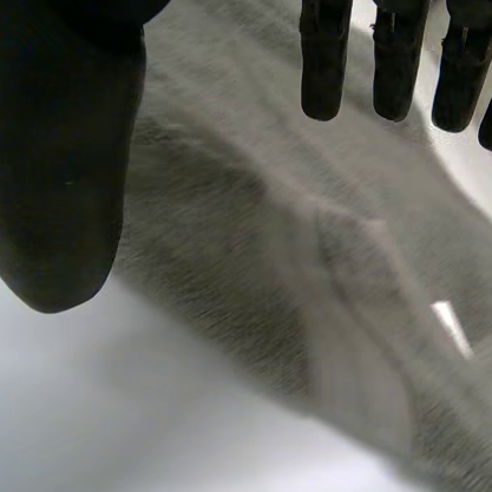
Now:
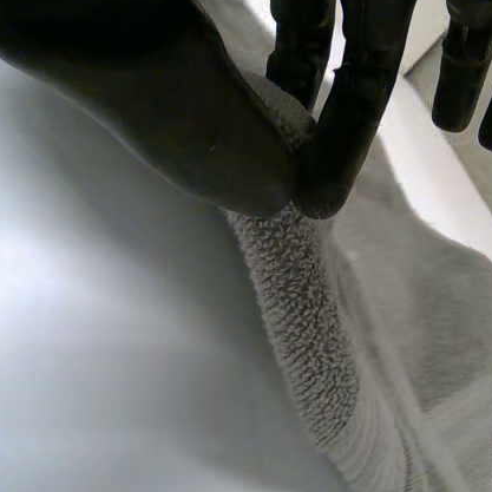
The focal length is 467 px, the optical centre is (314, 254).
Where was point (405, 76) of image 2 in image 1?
hidden
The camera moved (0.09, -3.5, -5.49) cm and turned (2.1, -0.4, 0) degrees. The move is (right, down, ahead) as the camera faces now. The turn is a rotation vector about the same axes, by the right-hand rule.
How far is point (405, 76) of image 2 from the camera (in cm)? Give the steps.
Same point in image 1: hidden, so can't triangulate
Depth by eye ≈ 94.4 cm
